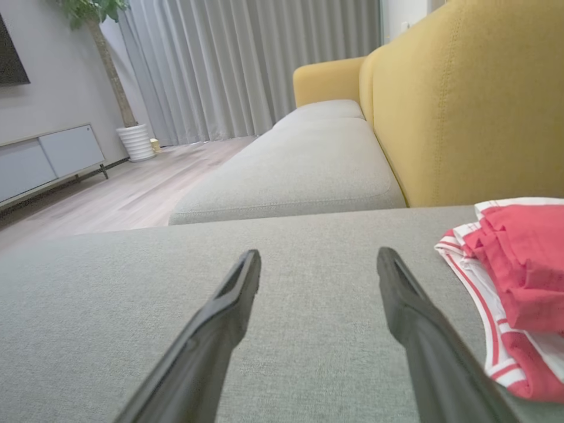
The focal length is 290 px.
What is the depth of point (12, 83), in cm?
206.7
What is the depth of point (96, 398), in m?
0.207
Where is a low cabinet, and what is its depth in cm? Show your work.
Location: (14, 170)
Endpoints: (3, 144), (22, 198)
Size in pixels = sqrt((22 - 3)^2 + (198 - 144)^2) = 57 px
Physical size: about 36.3 cm
Depth = focal length * physical size / size in pixels = 290 * 36.3 / 57 = 184.7 cm
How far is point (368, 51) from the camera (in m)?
3.282
